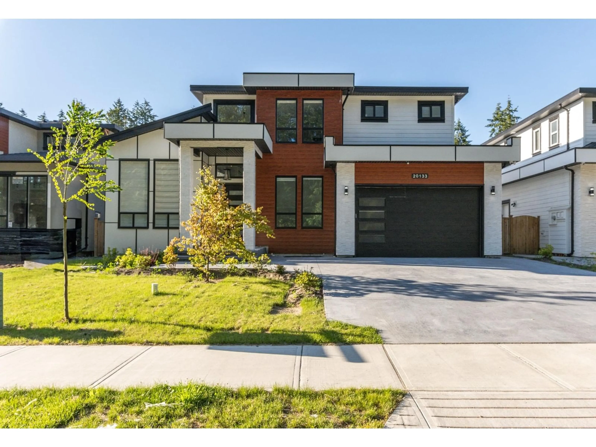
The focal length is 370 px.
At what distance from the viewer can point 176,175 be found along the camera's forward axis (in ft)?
51.6

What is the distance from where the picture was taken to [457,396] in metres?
3.52

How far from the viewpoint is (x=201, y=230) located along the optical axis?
31.1 ft

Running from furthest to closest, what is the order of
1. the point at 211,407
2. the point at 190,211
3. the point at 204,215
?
1. the point at 190,211
2. the point at 204,215
3. the point at 211,407

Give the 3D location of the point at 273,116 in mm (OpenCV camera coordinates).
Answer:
(-1089, -4658, 16109)

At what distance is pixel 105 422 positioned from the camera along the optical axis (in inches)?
120

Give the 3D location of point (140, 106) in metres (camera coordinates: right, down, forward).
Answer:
(-25.52, -19.07, 59.84)

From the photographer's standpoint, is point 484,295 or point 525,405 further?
point 484,295

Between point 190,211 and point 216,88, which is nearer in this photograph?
point 190,211

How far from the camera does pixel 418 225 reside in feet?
50.8

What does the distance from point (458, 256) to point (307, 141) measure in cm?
807

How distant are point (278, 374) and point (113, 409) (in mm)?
1613

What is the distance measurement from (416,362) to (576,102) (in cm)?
1826

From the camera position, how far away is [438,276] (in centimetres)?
1048

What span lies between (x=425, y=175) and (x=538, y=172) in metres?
6.39

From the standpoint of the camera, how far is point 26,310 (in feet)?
22.4

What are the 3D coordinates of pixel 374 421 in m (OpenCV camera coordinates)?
(0.63, 1.63, 3.03)

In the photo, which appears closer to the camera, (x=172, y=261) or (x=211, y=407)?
(x=211, y=407)

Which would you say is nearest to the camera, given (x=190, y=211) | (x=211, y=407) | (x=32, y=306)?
(x=211, y=407)

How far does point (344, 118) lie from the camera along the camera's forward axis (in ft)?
56.3

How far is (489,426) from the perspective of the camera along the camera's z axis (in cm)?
303

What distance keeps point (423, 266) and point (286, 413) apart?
10353mm

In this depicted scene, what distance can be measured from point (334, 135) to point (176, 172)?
23.1ft
